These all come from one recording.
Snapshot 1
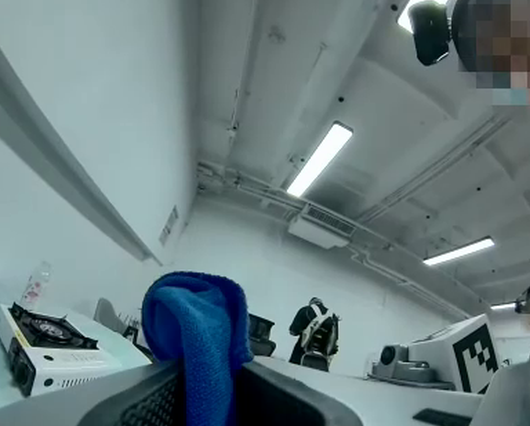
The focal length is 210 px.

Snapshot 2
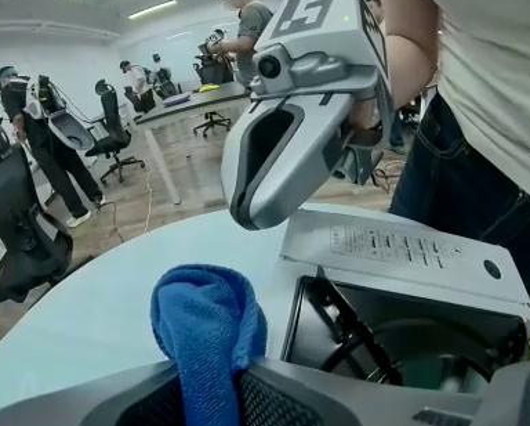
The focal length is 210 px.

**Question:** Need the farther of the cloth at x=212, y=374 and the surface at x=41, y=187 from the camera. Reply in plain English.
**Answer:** Checking the cloth at x=212, y=374 against the surface at x=41, y=187, the farther from the camera turns out to be the surface at x=41, y=187.

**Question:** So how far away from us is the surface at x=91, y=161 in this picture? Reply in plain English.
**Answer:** From the viewpoint of this photo, the surface at x=91, y=161 is 9.3 ft away.

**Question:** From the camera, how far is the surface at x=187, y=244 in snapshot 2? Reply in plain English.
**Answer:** Seen from the camera, the surface at x=187, y=244 in snapshot 2 lies at a depth of 1.0 ft.

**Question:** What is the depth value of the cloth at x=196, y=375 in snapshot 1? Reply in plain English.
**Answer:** The depth at the cloth at x=196, y=375 in snapshot 1 is 0.2 ft.

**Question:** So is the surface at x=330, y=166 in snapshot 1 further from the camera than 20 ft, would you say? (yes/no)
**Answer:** No

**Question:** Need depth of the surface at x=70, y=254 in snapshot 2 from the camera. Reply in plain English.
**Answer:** Looking through the camera, the surface at x=70, y=254 in snapshot 2 is about 2.8 ft away.

